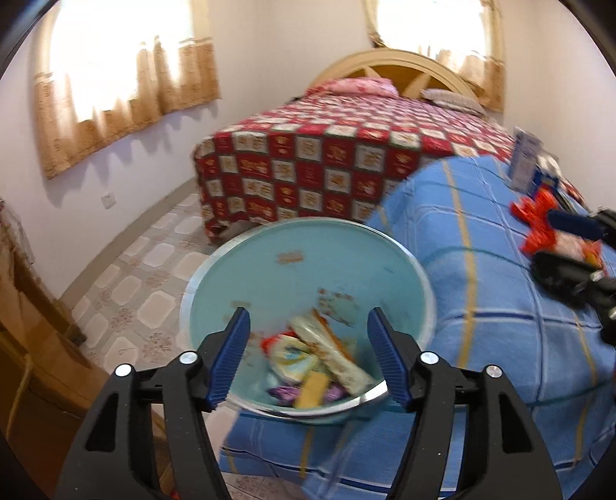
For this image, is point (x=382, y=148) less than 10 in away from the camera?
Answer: no
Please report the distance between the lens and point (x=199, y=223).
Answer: Somewhere near 55 in.
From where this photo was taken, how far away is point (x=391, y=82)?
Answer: Looks like 71 in.
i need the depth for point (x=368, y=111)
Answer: Point (x=368, y=111) sits about 38 in away.
